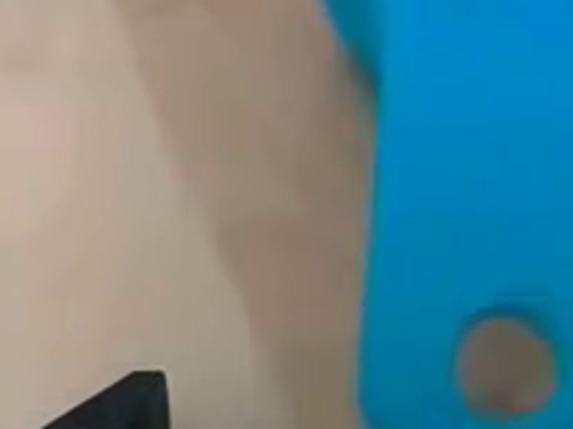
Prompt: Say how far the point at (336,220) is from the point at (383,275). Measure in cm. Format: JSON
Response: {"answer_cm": 5.0}

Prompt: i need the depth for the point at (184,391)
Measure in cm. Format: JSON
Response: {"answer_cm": 11.5}

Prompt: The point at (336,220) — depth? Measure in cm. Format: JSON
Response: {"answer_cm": 13.5}

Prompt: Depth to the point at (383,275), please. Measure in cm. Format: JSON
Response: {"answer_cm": 8.6}

